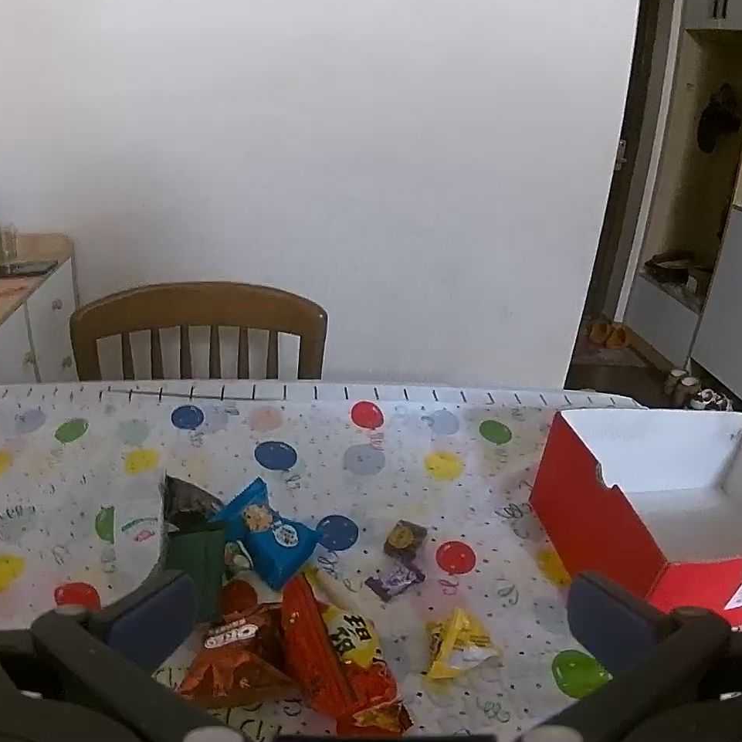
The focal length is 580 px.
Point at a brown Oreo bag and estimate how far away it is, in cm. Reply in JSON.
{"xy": [236, 658], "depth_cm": 32.4}
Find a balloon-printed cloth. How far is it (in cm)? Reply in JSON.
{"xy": [35, 473], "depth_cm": 51.5}
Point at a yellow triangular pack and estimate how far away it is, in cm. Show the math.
Position in the image: (460, 643)
Opposite edges: (430, 658), (483, 627)
Size in pixels = sqrt((483 - 430)**2 + (658 - 627)**2) = 61 px
Real size ~ 4.3 cm
Distance from the camera = focal length * real size / size in pixels = 580 * 4.3 / 61 = 40.9 cm
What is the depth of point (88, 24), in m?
0.84
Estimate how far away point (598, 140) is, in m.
1.19
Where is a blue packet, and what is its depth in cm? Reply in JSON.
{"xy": [274, 538], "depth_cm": 45.3}
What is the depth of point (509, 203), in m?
1.26
